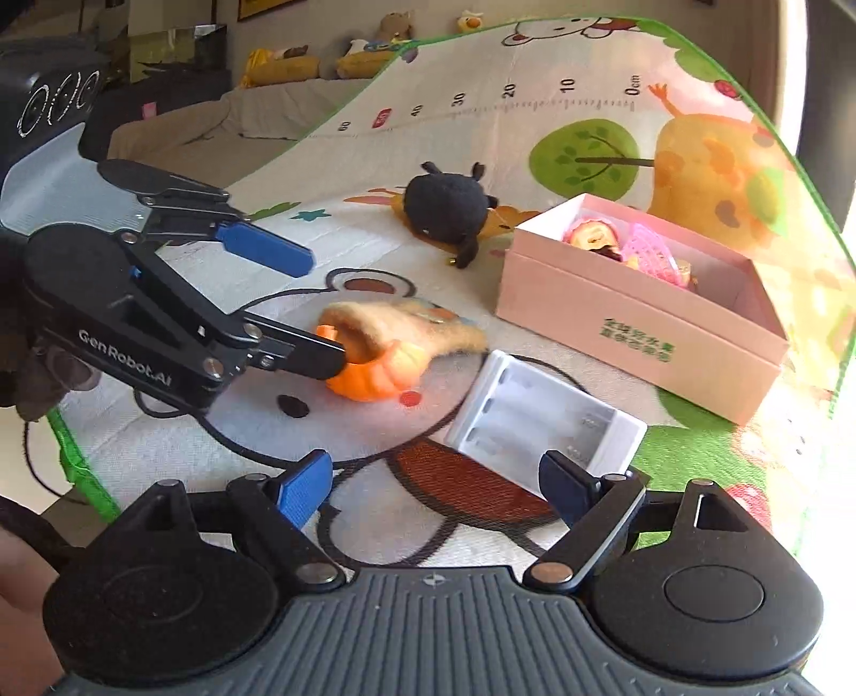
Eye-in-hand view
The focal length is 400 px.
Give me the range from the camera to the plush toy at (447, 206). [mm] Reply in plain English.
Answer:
In this image, the depth of the plush toy at (447, 206) is roughly 359 mm.
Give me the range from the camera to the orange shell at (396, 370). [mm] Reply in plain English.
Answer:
In this image, the depth of the orange shell at (396, 370) is roughly 183 mm.
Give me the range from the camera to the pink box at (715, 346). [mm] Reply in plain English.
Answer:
In this image, the depth of the pink box at (715, 346) is roughly 195 mm.
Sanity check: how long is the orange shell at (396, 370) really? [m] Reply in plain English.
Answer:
Lengthwise, the orange shell at (396, 370) comes in at around 0.048 m.
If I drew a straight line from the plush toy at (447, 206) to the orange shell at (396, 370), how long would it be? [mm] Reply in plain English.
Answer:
The 3D distance between the plush toy at (447, 206) and the orange shell at (396, 370) comes to 233 mm.
